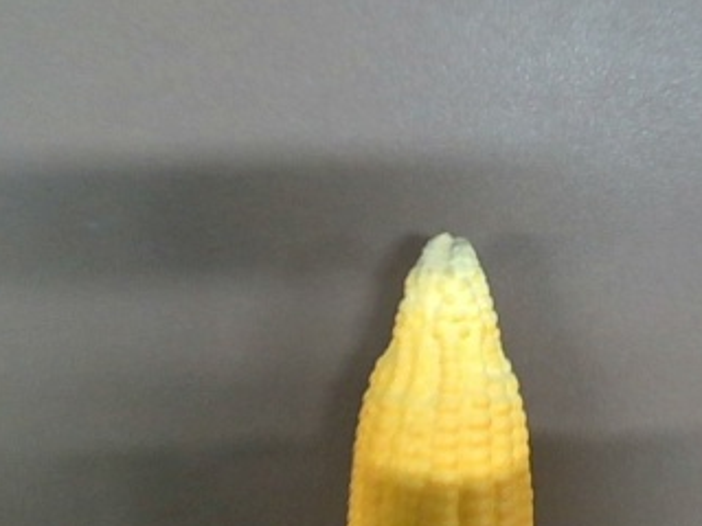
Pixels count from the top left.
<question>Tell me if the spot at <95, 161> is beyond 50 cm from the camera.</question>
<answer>no</answer>
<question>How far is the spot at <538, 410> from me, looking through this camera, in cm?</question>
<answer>20.7 cm</answer>
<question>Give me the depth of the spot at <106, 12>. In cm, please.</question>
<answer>20.4 cm</answer>
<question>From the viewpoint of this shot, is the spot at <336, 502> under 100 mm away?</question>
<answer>no</answer>
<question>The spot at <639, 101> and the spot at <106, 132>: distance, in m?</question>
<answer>0.125 m</answer>
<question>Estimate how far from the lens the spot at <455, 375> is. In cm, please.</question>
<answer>16.6 cm</answer>
